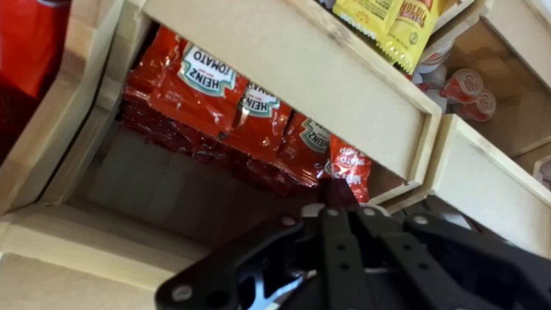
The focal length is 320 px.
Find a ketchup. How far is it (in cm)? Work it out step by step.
Location: (258, 137)
Edges: (241, 115), (283, 134)
Apparent span = √((283 − 241)² + (134 − 115)²) = 46 px
Real span ≈ 2.3 cm
Distance from the camera = focal length × real span ÷ apparent span = 320 × 2.3 ÷ 46 = 16.0 cm
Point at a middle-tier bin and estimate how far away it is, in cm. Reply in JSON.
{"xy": [318, 77], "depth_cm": 14.0}
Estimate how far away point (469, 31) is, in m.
0.265
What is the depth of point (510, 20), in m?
0.226
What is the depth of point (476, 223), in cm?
20.7
